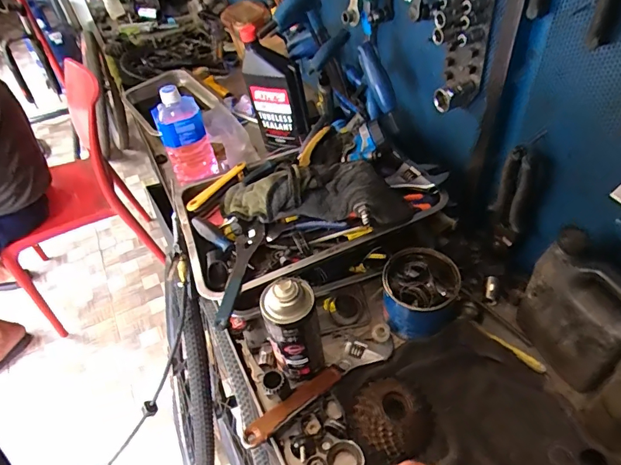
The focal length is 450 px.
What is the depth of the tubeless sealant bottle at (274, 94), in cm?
88.9
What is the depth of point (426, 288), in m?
0.590
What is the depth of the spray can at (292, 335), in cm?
56.8
